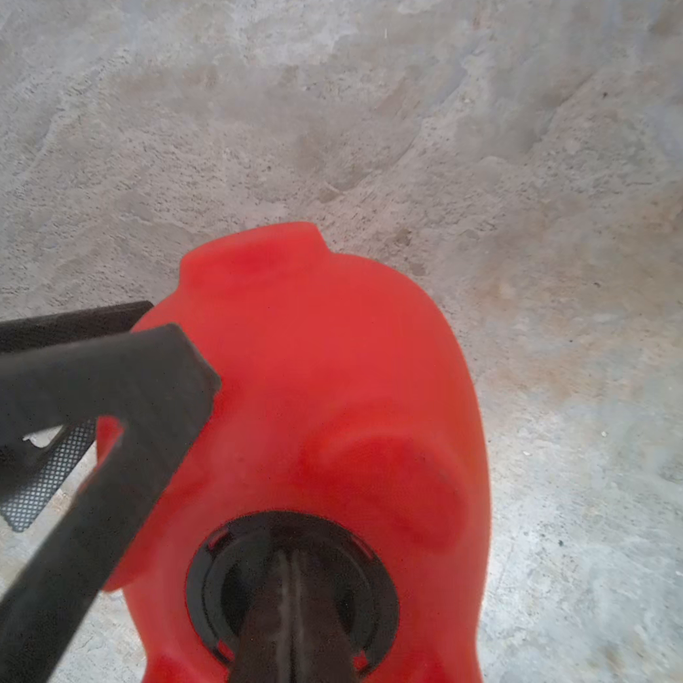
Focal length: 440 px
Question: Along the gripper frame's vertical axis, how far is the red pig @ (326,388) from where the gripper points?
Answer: The TCP, moving up or down in gripper coordinates to center on the red pig @ (326,388), needs to go 0.038 m up.

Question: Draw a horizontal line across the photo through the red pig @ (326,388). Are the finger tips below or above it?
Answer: The finger tips appear below the red pig @ (326,388) in the photo.

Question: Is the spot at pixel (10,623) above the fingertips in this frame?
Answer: No.

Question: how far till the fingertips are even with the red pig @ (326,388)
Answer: Along where the gripper points, the separation between its tips and the red pig @ (326,388) is 0.007 m.

